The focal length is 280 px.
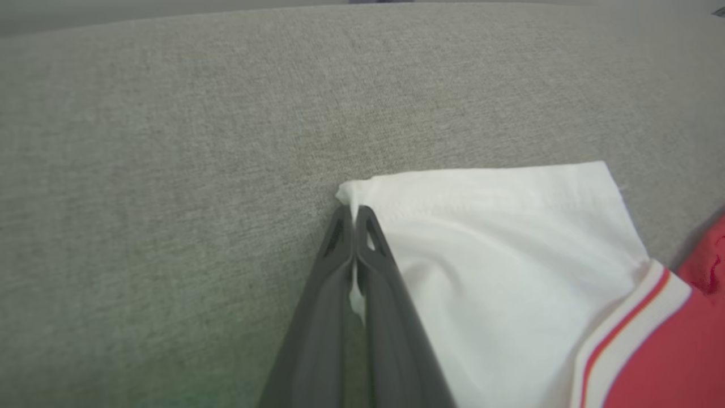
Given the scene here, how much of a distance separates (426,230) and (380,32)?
10.4 cm

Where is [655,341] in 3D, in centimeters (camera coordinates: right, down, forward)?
(12.4, 6.1, 10.9)

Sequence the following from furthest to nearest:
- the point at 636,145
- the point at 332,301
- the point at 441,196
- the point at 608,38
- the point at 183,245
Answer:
the point at 608,38 > the point at 636,145 > the point at 441,196 > the point at 183,245 > the point at 332,301

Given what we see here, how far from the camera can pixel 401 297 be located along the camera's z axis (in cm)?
6.7

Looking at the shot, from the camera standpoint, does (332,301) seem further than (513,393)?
No

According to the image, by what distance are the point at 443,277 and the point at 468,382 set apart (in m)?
0.04

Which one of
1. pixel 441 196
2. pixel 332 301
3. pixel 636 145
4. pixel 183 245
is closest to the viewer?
pixel 332 301

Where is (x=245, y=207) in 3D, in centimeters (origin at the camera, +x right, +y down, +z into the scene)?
(-4.1, 0.4, 9.9)

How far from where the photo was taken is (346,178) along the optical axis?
110 mm

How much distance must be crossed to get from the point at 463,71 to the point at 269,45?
0.313 ft

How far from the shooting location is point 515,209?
12.0 cm

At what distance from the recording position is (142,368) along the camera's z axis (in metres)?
0.08

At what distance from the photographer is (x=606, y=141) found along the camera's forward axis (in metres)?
0.14

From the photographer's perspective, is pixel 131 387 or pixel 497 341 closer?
pixel 131 387

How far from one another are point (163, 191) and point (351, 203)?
2.61 inches

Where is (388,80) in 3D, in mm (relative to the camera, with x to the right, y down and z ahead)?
(13, -54, 129)

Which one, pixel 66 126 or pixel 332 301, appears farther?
pixel 66 126

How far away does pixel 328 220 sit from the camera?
103 millimetres

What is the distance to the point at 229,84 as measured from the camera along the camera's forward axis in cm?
11.5

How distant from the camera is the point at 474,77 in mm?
140

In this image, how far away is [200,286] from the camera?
8.8 cm

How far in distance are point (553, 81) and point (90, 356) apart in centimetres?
22.9

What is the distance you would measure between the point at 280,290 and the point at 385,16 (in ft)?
0.48
